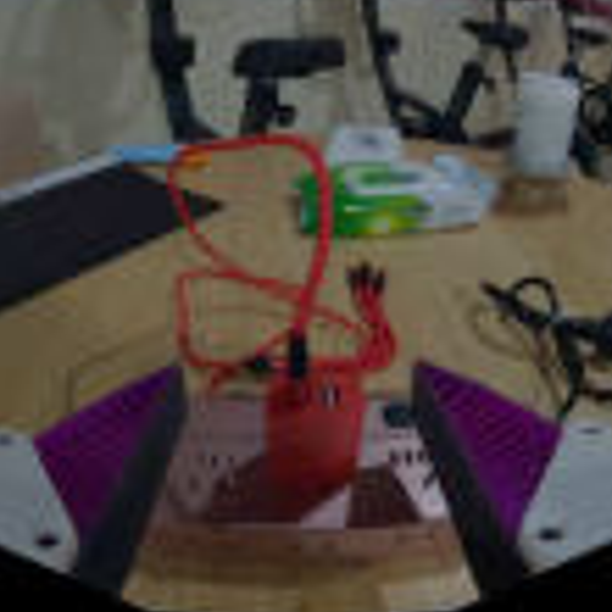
Prompt: Looking at this photo, what's the depth of the point at <13, 397>?
Response: around 267 millimeters

Prompt: From this vantage point, how far off is the point at <275, 548>?
Response: around 188 millimeters

Prompt: How much distance separates the camera from the point at <253, 303>?
Response: around 376 millimeters

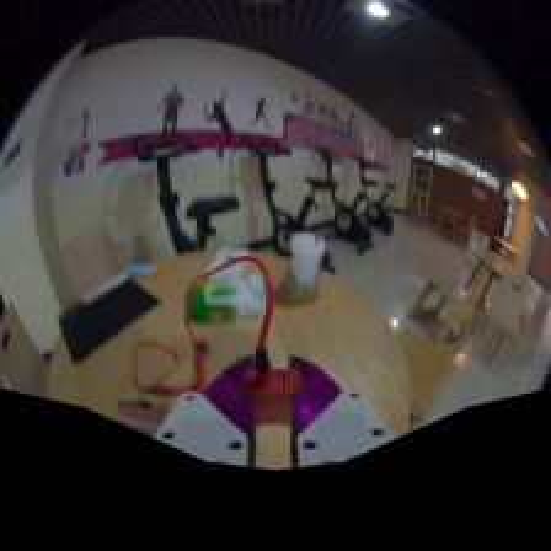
Prompt: Looking at this photo, what's the depth of the point at <202, 151>?
Response: around 1771 millimeters

Prompt: From this vantage point, how far off is the point at <131, 264>?
Response: around 1675 millimeters

Prompt: How much distance separates the camera from the point at <239, 350>?
Response: around 409 millimeters

